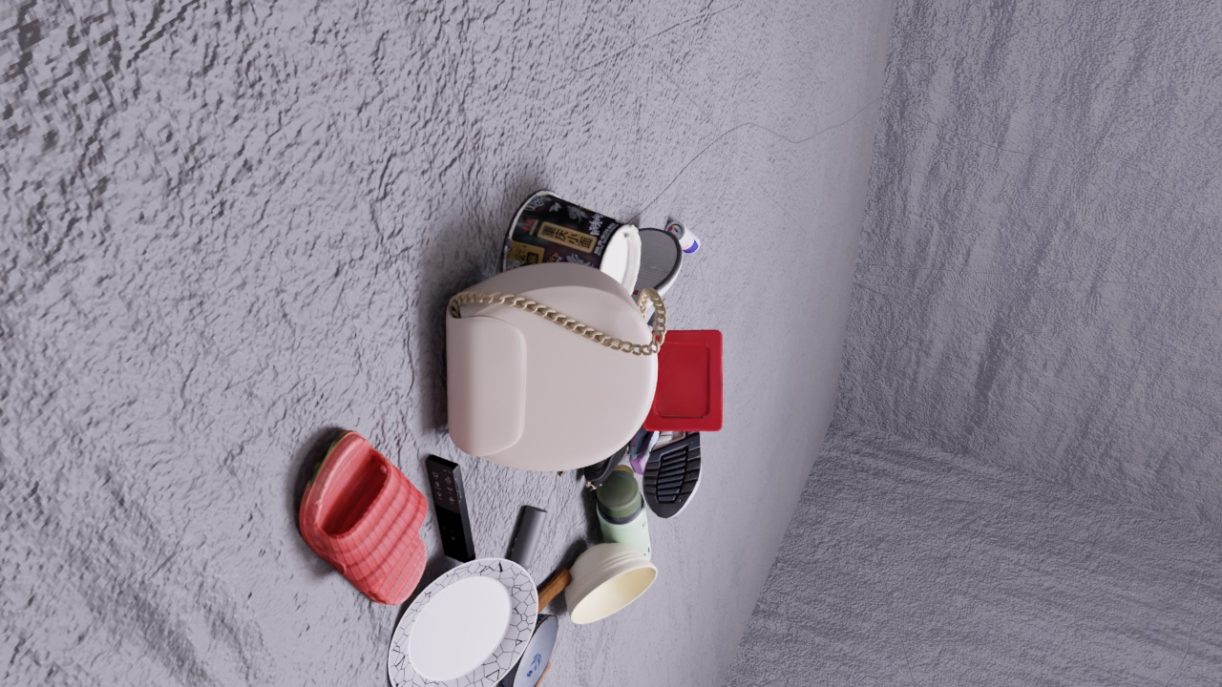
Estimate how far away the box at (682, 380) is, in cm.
132.4
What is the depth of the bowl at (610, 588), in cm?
135.1
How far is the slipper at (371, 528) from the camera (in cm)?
80.5
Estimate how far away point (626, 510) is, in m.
1.35
